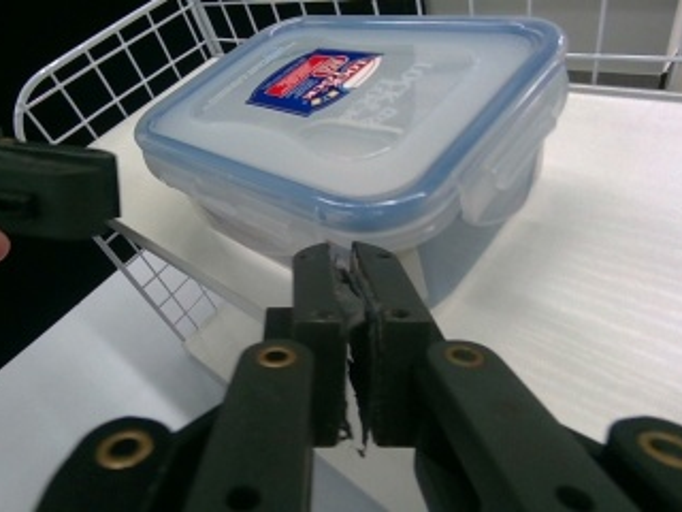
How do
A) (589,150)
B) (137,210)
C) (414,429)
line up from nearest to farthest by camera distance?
(414,429), (589,150), (137,210)

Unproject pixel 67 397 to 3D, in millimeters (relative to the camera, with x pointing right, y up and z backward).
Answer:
(-255, -132, -410)

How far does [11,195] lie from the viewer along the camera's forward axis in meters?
0.136

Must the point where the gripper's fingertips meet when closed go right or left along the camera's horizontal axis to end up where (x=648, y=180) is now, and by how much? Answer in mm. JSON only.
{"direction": "right", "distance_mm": 103}

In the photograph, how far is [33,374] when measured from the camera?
44.1 centimetres

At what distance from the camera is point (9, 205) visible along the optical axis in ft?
0.445

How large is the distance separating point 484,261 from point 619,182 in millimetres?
55

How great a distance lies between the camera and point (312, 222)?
0.110 metres

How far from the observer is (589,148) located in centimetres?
17.8

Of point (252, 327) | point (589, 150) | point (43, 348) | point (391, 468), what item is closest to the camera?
point (589, 150)

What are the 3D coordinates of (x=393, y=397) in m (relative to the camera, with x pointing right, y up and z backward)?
(0.008, -0.023, -0.076)

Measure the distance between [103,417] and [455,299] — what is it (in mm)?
364

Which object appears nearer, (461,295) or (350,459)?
(461,295)

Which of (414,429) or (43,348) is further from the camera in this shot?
(43,348)

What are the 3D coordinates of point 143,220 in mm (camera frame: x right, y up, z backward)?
(-96, 17, -218)

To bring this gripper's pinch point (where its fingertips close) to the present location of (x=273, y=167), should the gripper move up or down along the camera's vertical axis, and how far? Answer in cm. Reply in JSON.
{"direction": "up", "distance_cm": 3.1}

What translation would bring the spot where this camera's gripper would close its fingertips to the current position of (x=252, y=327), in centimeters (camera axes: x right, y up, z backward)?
(-7.5, -5.5, -28.1)

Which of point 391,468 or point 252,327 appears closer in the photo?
point 391,468

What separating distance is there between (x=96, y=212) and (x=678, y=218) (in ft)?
0.601

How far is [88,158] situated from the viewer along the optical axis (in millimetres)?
146

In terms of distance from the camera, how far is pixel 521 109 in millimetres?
114

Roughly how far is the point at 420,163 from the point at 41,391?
1.532ft

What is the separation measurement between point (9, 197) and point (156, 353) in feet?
1.028

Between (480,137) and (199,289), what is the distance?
406 millimetres

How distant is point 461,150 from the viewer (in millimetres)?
103

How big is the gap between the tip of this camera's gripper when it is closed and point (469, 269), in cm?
5.7

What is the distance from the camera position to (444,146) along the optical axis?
10.7cm
